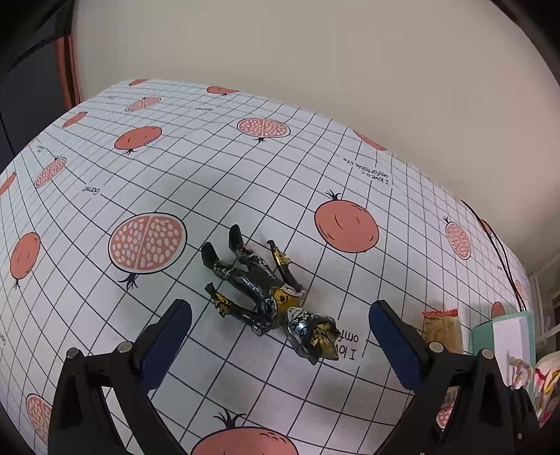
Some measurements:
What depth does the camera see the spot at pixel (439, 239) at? 0.218 meters
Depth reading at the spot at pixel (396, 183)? 0.255 meters
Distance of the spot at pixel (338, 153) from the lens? 0.264 meters
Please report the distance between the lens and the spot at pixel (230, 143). 0.234 meters
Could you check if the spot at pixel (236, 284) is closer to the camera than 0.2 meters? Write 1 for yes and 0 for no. 1
